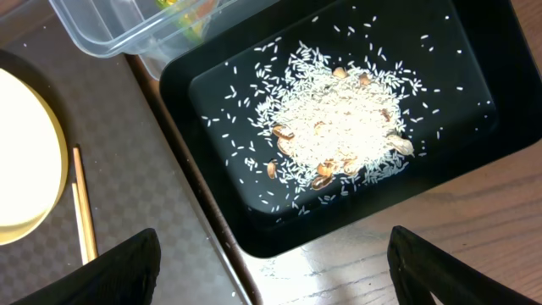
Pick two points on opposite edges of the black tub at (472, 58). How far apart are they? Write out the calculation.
Real span ≈ 27.5 cm
Edges: (195, 164), (519, 23)
Span in the image = √((519 − 195)² + (164 − 23)²) = 353 px
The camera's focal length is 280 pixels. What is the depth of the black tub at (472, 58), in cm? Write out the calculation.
Depth = focal length × real span ÷ span in the image = 280 × 27.5 ÷ 353 = 21.8 cm
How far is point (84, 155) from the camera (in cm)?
28.2
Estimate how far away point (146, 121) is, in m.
0.272
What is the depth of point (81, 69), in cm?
27.1
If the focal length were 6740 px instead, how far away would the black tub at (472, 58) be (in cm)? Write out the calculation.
Depth = focal length × real span ÷ span in the image = 6740 × 27.5 ÷ 353 = 525.1 cm
